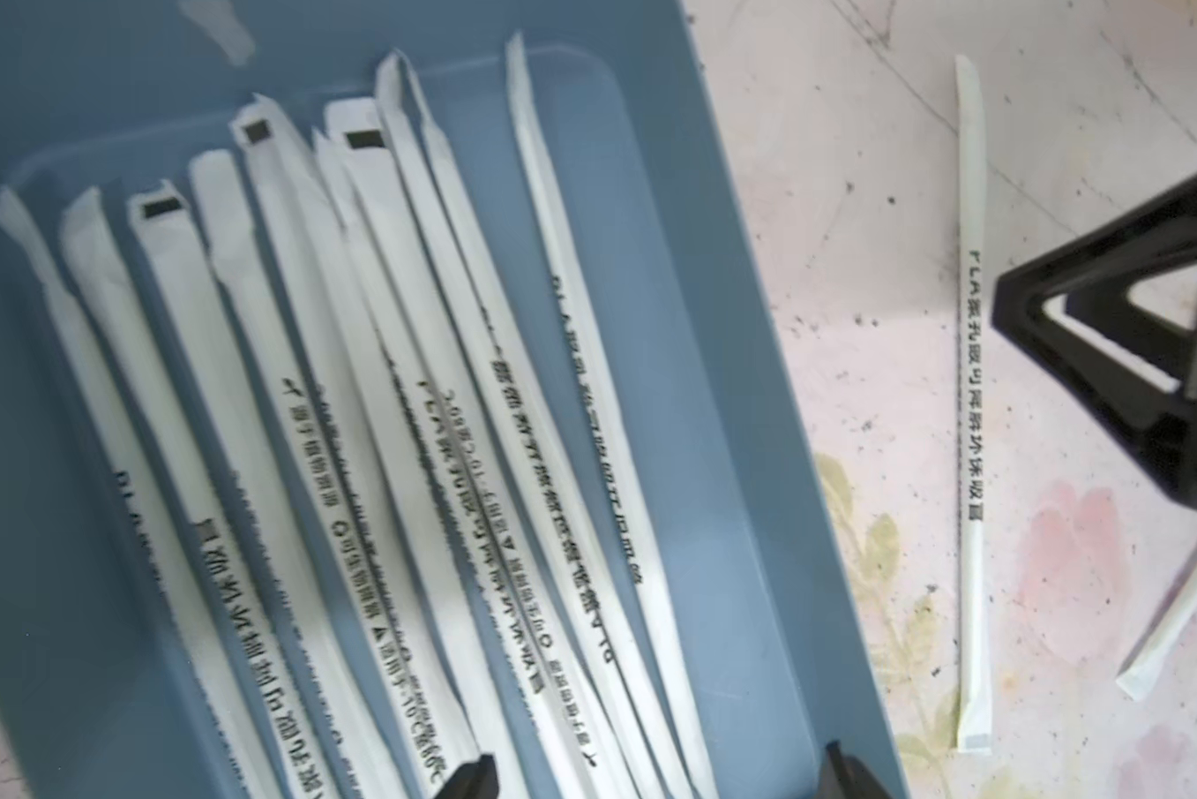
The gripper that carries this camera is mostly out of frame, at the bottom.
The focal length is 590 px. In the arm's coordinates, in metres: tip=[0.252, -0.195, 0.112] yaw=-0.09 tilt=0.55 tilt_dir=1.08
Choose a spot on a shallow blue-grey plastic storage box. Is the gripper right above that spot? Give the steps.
Shallow blue-grey plastic storage box: at (50, 88)
Going straight down, the gripper lands at: (596, 653)
Offset right in the picture ≈ -0.127 m
Offset up in the picture ≈ 0.131 m
Picture right, in the arm's axes = (cos(yaw), sin(yaw)) = (cos(-0.09), sin(-0.09)) = (0.996, -0.090)
Picture up, in the arm's axes = (-sin(yaw), cos(yaw)) = (0.090, 0.996)
Move = offset right × picture right + offset up × picture up = -0.127 × (0.996, -0.090) + 0.131 × (0.090, 0.996) = (-0.115, 0.142) m
Goal = tip + move = (0.252, -0.195) + (-0.115, 0.142) = (0.137, -0.053) m
Distance to move = √((-0.115)² + 0.142²) = 0.183 m
Lined up (within 0.02 m)? 0.183 ≥ 0.02, so no
